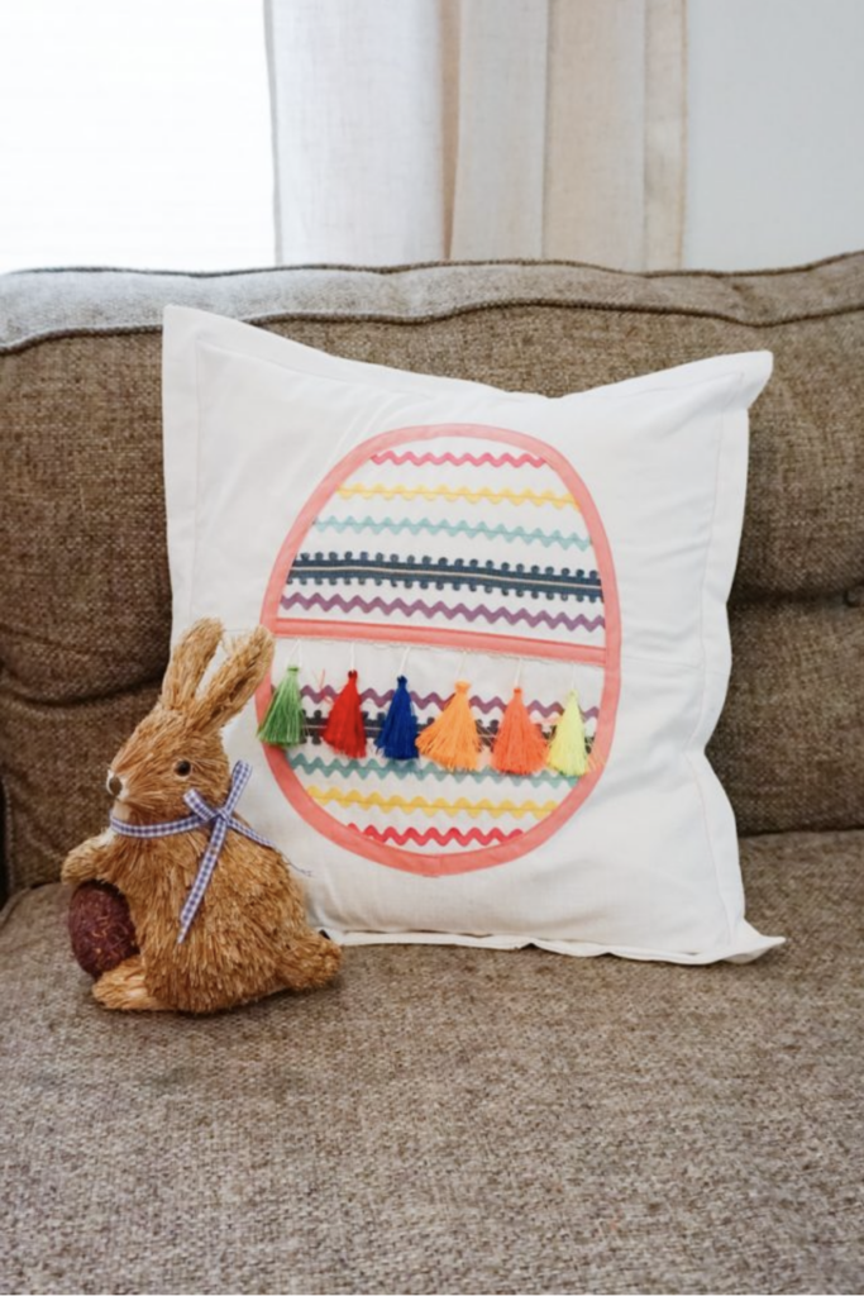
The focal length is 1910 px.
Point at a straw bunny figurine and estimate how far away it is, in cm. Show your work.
Location: (199, 853)
Edge pixels: (182, 639), (206, 1009)
Span in the image = √((206 - 182)² + (1009 - 639)²) = 371 px
Real span ≈ 25.9 cm
Depth = focal length · real span / span in the image = 1910 · 25.9 / 371 = 133.3 cm
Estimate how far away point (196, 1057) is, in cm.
129.1
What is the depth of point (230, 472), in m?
1.473
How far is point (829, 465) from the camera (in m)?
1.608
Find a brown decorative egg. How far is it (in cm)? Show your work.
Location: (100, 928)
Edge pixels: (95, 881), (106, 971)
Span in the image = √((106 - 95)² + (971 - 881)²) = 91 px
Real span ≈ 6.4 cm
Depth = focal length · real span / span in the image = 1910 · 6.4 / 91 = 134.3 cm
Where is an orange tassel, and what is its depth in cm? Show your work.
Location: (452, 734)
Edge pixels: (445, 768), (464, 680)
Span in the image = √((464 - 445)² + (768 - 680)²) = 90 px
Real span ≈ 6.7 cm
Depth = focal length · real span / span in the image = 1910 · 6.7 / 90 = 142.2 cm
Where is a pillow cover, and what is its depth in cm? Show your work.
Location: (475, 639)
Edge pixels: (178, 308), (702, 961)
Span in the image = √((702 - 178)² + (961 - 308)²) = 837 px
Real span ≈ 62.6 cm
Depth = focal length · real span / span in the image = 1910 · 62.6 / 837 = 142.9 cm
